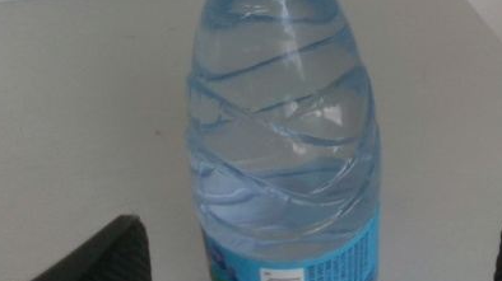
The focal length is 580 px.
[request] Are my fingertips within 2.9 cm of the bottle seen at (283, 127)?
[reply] no
